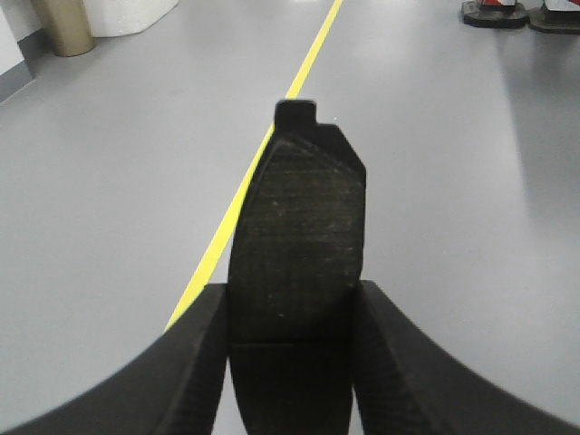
[request] Give me the depth of the surface at column 72, row 389. No need to be exact.
[reply] 4 feet
[request] Distance of the surface at column 193, row 109 from the lens? No need to be exact.
[reply] 7 feet
[request] Tell me which of the surface at column 474, row 246 and the surface at column 499, row 75 is more distant from the lens.
[reply] the surface at column 499, row 75
[request] Please report the distance between the lens and the surface at column 478, row 297. No need to be exact.
[reply] 4 feet
